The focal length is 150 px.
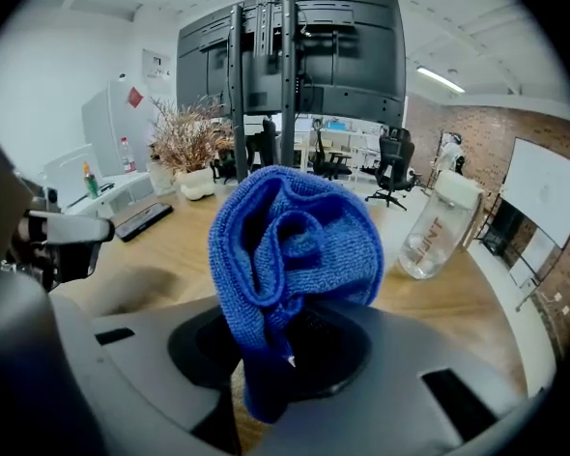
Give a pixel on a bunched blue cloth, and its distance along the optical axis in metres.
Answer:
[291,247], 0.073 metres

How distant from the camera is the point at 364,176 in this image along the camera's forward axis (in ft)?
9.33

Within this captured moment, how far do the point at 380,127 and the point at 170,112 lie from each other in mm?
3444

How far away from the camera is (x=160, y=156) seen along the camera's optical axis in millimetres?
271

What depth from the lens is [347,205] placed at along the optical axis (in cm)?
7.3

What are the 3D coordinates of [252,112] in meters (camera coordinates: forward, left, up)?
(0.505, 0.132, 0.490)

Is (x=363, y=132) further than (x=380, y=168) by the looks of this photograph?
Yes

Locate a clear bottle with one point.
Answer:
(436, 227)

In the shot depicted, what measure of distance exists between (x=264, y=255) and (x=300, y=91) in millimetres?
656

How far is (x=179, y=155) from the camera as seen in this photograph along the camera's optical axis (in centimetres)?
27.8

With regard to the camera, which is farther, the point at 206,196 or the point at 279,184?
the point at 206,196

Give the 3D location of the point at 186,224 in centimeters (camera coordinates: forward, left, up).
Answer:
(27.7, 21.2, 0.5)

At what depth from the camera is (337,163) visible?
6.370 ft

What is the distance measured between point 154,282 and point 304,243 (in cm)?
23.0

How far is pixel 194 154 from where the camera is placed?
29.2cm

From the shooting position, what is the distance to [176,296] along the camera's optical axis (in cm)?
15.3

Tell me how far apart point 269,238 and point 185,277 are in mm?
183

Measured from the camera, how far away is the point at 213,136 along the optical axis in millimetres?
296
